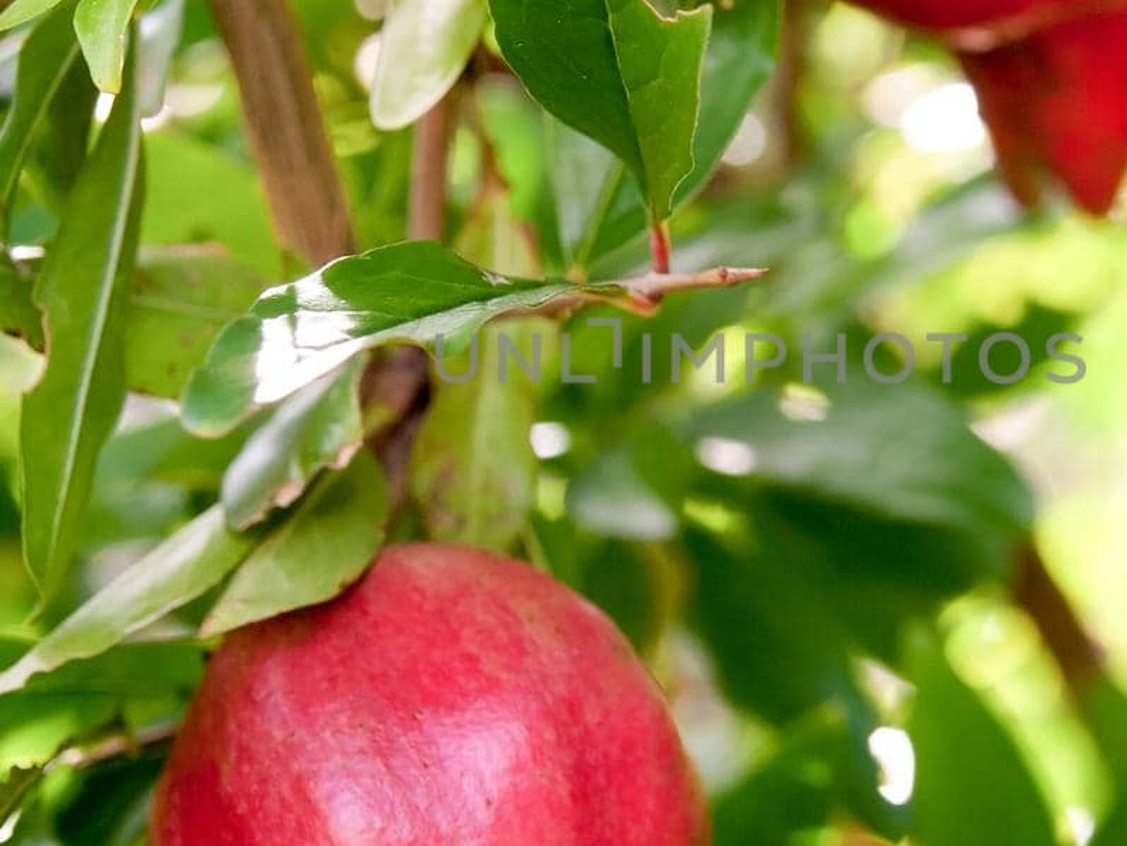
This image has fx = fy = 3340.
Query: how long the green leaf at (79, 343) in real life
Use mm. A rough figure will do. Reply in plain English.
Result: I'd guess 70 mm.
